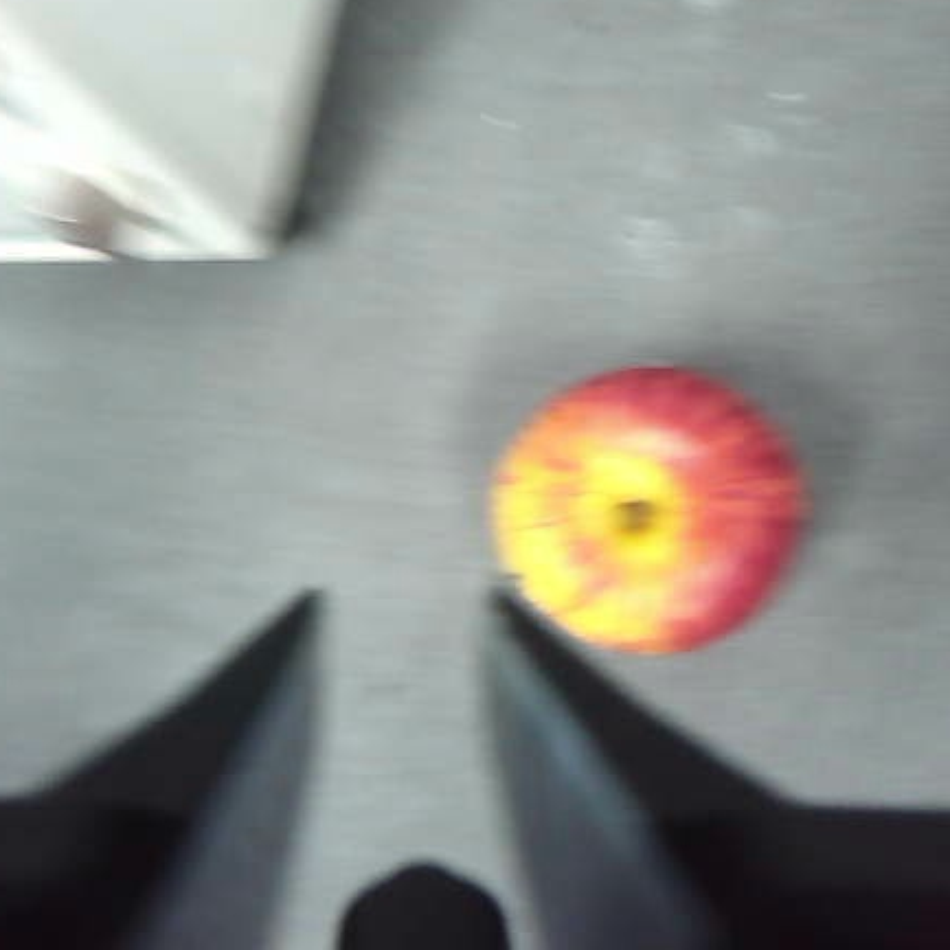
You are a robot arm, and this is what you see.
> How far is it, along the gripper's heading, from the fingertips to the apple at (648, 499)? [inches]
About 4.2 in, forward only.
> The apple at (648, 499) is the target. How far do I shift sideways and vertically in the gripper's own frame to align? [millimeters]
Move 60 mm right and 35 mm down.
